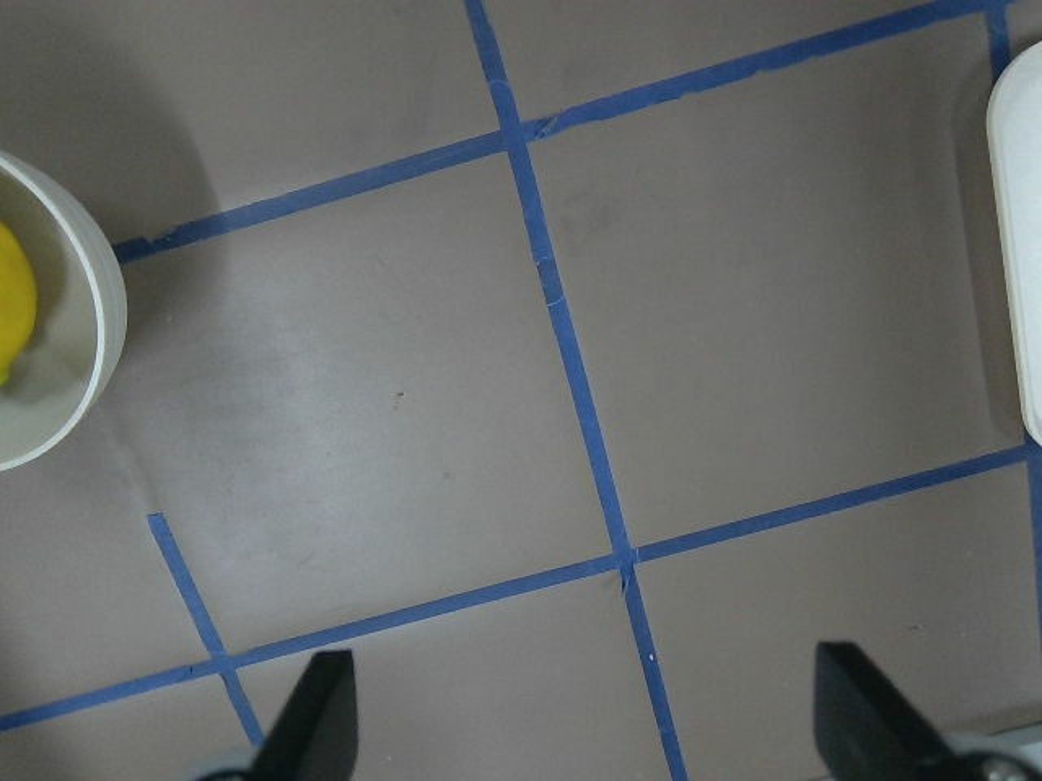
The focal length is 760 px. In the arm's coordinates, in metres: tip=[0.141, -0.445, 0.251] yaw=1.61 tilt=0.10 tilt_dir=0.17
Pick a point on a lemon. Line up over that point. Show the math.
Lemon: at (17, 272)
Going straight down, the gripper lands at: (541, 402)
Offset right in the image ≈ -0.247 m
Offset up in the image ≈ 0.077 m
Image right, in the arm's axes = (cos(yaw), sin(yaw)) = (cos(1.61), sin(1.61)) = (-0.039, 0.999)
Image up, in the arm's axes = (-sin(yaw), cos(yaw)) = (-0.999, -0.039)
Move = offset right × image right + offset up × image up = -0.247 × (-0.039, 0.999) + 0.077 × (-0.999, -0.039) = (-0.067, -0.250) m
Goal = tip + move = (0.141, -0.445) + (-0.067, -0.250) = (0.074, -0.695) m
Length of the move = √((-0.067)² + (-0.250)²) = 0.259 m
Lined up before moving (within 0.02 m)? 0.259 ≥ 0.02, so no
